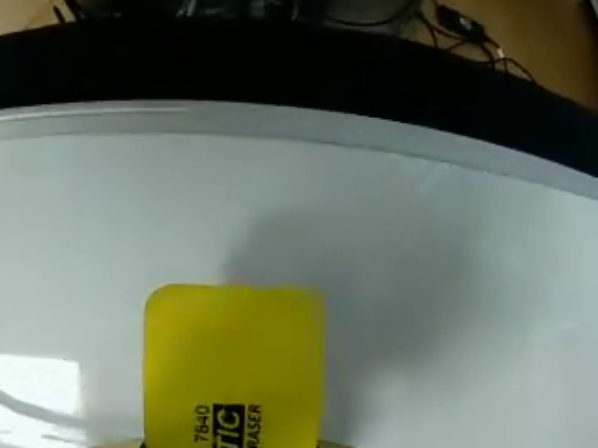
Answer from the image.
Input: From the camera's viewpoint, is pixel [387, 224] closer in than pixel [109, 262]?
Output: No.
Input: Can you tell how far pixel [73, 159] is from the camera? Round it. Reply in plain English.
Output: Roughly 16 centimetres from the viewpoint.
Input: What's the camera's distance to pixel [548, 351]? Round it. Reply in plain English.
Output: Approximately 20 centimetres.
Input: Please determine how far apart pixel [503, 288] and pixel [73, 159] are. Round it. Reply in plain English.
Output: Around 23 centimetres.
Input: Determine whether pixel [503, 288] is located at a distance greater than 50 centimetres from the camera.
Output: No.
